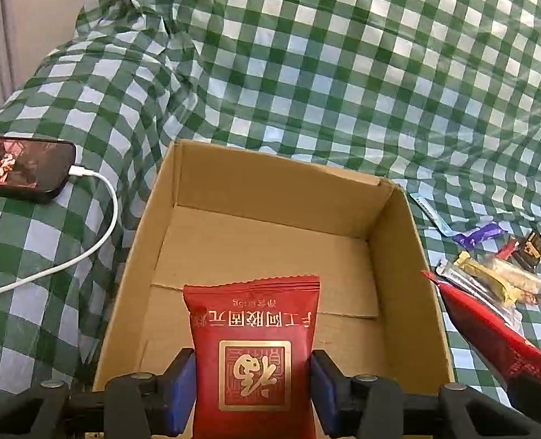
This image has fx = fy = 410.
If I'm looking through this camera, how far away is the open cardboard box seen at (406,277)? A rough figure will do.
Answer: ~41cm
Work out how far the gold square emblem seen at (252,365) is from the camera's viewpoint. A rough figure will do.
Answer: ~14cm
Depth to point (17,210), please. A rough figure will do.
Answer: ~29cm
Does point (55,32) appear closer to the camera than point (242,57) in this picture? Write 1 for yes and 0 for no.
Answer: 0
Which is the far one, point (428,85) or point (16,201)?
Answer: point (428,85)
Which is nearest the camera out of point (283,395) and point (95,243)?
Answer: point (283,395)
